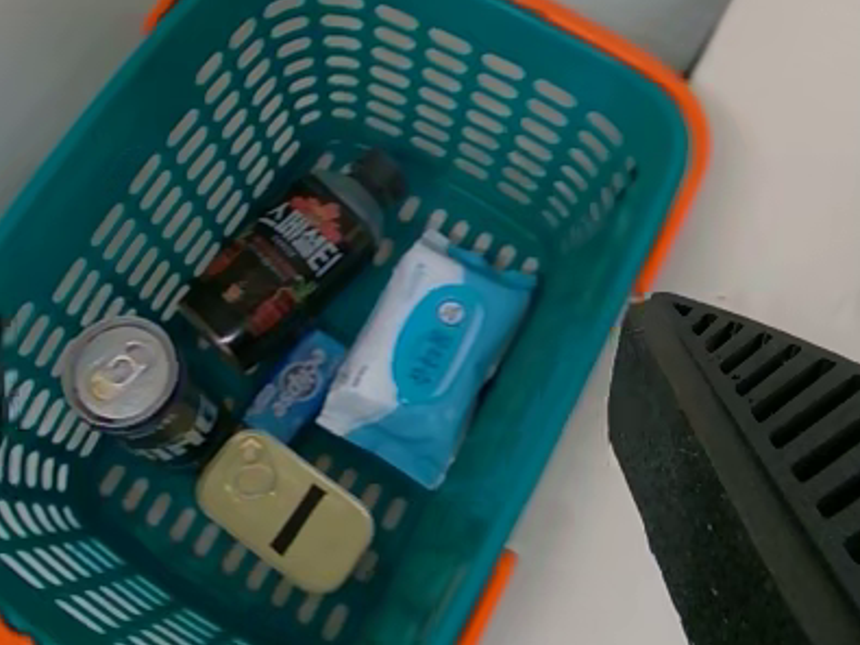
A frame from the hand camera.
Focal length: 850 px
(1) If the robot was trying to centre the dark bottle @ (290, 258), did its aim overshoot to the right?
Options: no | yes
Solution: yes
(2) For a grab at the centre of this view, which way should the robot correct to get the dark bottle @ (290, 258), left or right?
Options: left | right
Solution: left
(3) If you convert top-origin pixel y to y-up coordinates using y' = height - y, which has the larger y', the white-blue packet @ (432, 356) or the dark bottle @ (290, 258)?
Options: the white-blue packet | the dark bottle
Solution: the dark bottle
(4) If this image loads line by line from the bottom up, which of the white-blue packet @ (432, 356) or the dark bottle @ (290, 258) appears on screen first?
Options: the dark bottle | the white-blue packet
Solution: the white-blue packet
